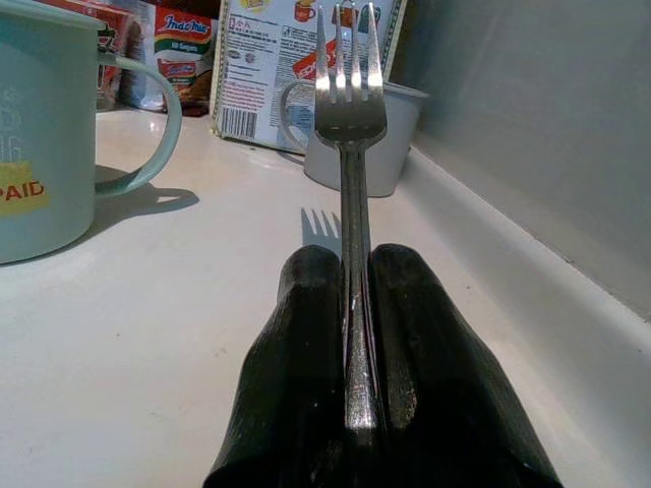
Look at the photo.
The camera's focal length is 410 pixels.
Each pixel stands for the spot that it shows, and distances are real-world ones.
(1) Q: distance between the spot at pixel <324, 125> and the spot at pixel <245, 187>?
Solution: That's roughly 5.5 inches.
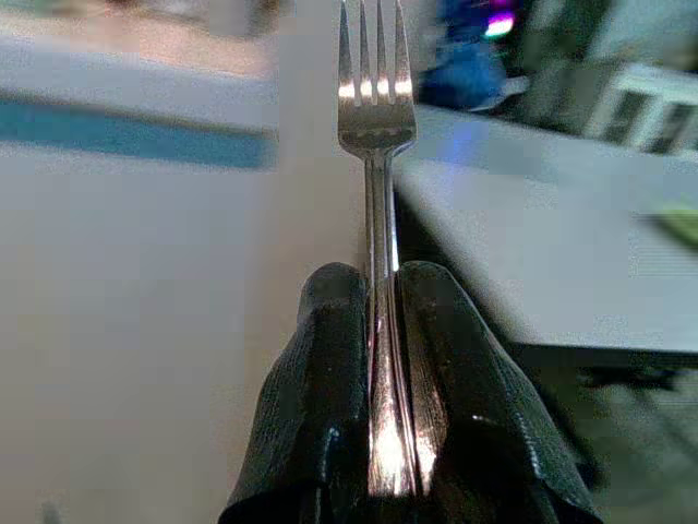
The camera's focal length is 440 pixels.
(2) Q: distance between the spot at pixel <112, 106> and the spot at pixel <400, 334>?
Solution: That's roughly 12.2 inches.
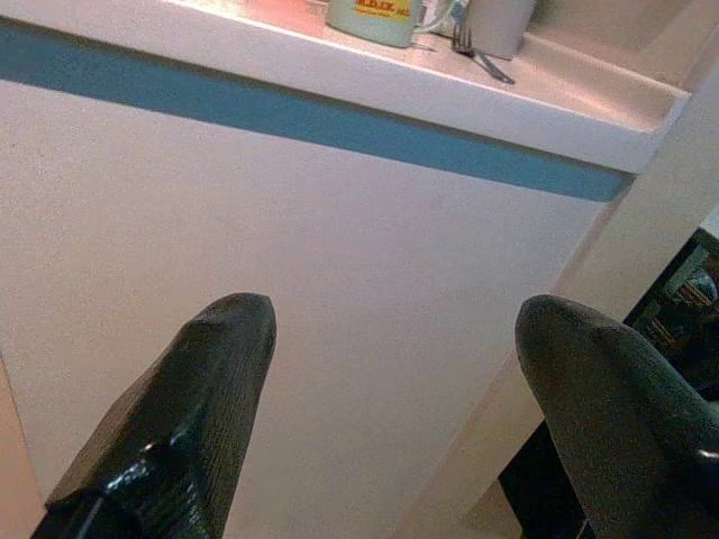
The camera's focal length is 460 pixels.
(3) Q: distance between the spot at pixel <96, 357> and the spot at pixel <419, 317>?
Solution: That's roughly 13.6 inches.
